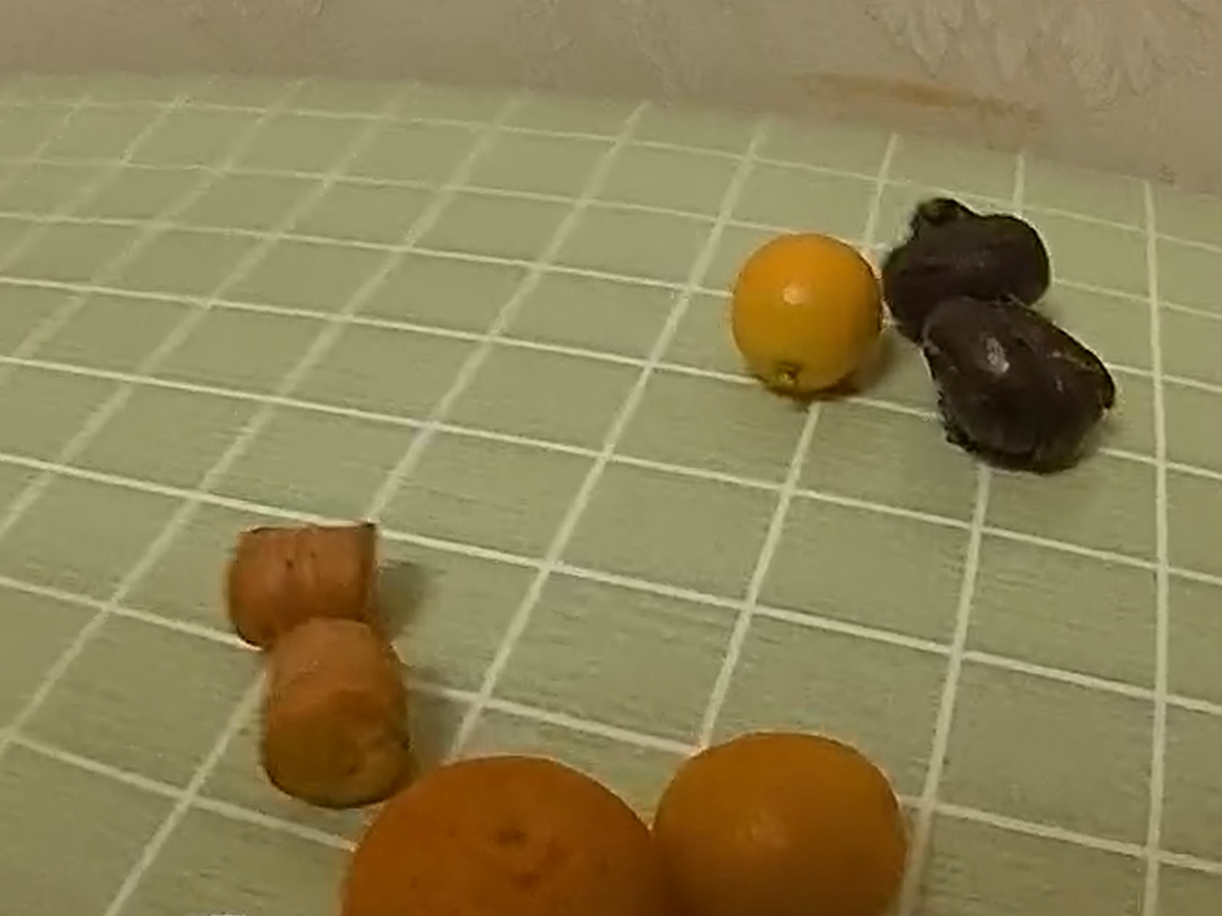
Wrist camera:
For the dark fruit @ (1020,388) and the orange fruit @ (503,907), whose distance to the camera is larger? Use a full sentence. Checking the dark fruit @ (1020,388) against the orange fruit @ (503,907), the farther from the camera turns out to be the dark fruit.
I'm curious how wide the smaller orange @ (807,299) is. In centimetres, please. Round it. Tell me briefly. For the smaller orange @ (807,299), the width is 3 centimetres.
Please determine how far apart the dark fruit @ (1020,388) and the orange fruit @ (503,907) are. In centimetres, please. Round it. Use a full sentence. The direct distance between the dark fruit @ (1020,388) and the orange fruit @ (503,907) works out to 16 centimetres.
